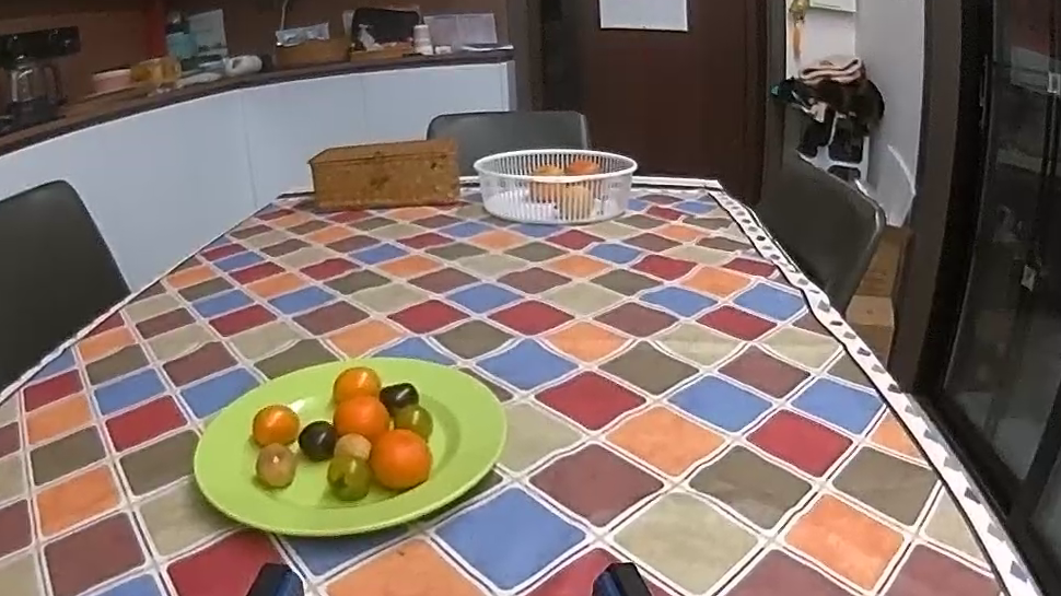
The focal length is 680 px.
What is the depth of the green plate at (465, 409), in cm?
47.4
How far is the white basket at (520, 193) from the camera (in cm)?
104.5
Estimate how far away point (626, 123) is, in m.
2.370
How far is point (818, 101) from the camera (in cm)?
178.9
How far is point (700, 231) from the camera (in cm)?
92.0
